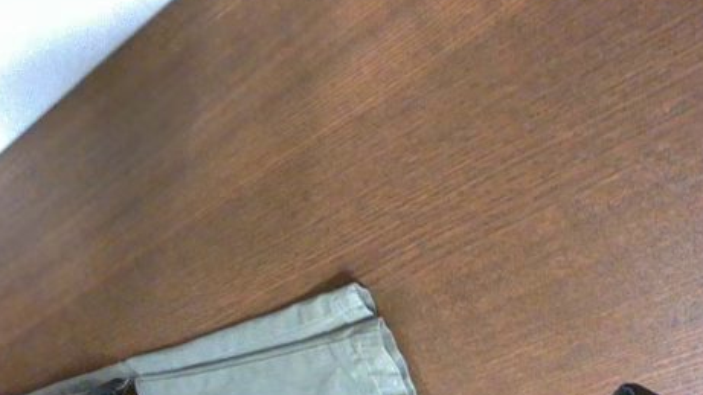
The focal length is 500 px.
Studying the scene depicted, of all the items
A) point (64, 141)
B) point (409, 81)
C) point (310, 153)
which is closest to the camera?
point (409, 81)

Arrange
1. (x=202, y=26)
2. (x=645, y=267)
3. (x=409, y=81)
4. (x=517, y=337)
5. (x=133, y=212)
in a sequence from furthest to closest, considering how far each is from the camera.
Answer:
(x=133, y=212)
(x=202, y=26)
(x=409, y=81)
(x=517, y=337)
(x=645, y=267)

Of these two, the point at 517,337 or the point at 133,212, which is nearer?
the point at 517,337

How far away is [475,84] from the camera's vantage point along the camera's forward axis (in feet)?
0.931

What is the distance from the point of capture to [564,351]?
0.859 feet

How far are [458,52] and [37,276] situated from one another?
38.8 cm

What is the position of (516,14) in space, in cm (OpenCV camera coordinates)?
(9.2, -10.1, 27.6)

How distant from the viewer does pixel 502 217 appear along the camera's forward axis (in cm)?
27.6

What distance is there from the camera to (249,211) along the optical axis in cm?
34.3

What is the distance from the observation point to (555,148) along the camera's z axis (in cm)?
26.6

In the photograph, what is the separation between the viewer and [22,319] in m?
0.435

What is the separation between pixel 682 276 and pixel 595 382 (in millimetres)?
71

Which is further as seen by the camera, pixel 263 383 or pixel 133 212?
pixel 133 212

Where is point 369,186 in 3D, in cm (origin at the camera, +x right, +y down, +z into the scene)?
(1.2, -0.6, 30.9)

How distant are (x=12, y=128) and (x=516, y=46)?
0.409 meters

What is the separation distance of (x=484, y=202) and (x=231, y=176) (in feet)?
0.572

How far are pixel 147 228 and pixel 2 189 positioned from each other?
0.549 ft

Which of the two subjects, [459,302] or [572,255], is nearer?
[572,255]

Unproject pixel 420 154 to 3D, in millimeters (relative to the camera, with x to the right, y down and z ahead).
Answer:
(41, -25, 296)

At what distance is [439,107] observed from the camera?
0.292m

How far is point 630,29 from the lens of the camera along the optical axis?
25.3cm

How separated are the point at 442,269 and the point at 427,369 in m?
0.062

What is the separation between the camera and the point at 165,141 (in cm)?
37.3
